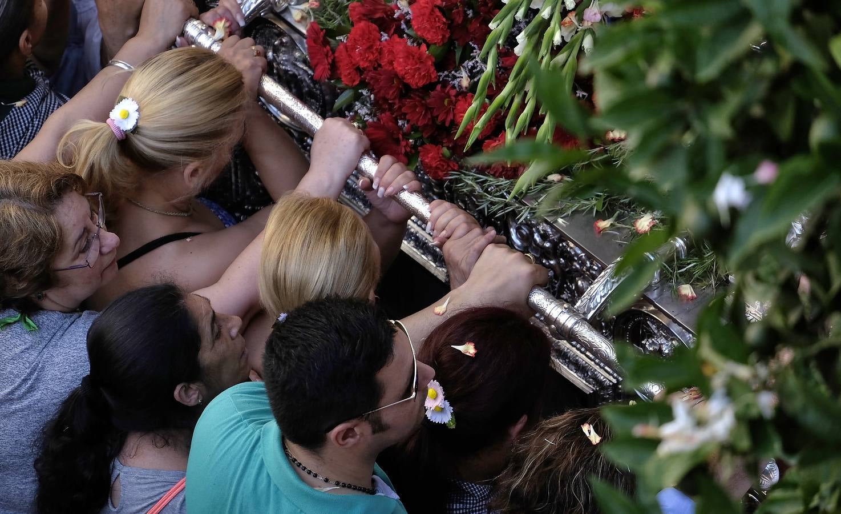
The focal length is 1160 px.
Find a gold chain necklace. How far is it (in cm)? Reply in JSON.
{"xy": [163, 211], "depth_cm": 201.1}
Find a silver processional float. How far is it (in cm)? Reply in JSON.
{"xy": [406, 199], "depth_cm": 187.4}
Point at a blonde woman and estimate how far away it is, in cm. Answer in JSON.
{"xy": [187, 157], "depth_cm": 195.0}
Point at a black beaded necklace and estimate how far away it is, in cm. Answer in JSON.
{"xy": [326, 478], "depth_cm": 152.2}
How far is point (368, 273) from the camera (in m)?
1.787
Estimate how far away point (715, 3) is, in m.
0.945
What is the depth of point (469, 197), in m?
2.001
